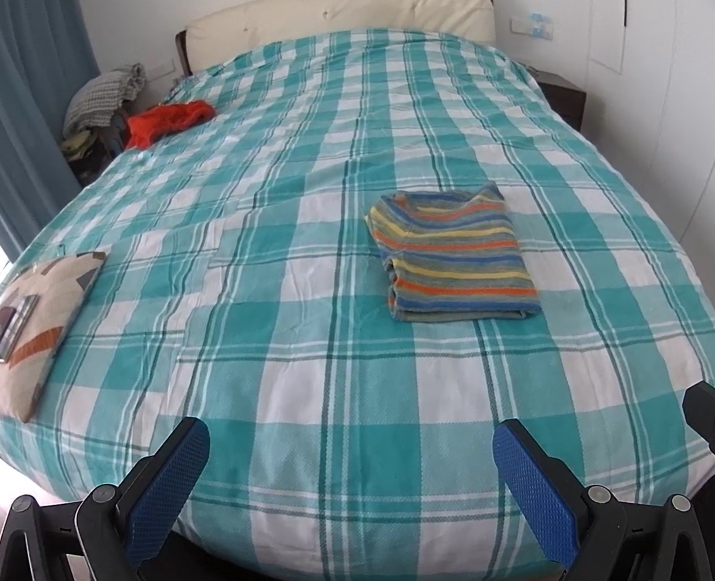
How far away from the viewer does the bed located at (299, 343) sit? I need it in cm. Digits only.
39.6

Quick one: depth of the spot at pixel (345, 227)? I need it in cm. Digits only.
53.6

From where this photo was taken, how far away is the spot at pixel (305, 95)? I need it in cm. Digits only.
117.8

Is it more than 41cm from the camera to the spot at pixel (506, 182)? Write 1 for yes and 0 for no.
1

